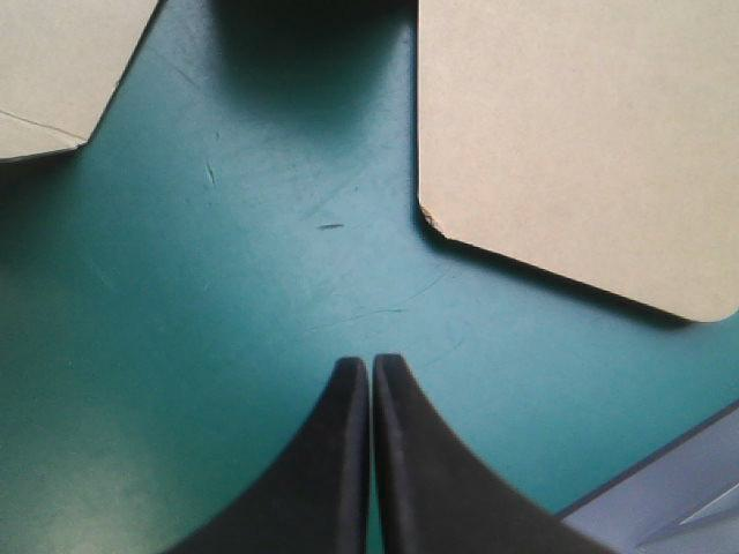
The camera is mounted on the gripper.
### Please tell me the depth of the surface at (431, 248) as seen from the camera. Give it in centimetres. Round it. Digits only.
22

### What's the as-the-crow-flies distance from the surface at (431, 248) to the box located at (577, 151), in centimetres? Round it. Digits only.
7

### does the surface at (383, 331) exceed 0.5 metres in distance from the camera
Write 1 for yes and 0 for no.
0

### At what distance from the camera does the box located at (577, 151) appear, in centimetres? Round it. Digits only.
23

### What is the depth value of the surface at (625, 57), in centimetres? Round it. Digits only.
24

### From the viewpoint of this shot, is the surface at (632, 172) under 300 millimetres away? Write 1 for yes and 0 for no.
1

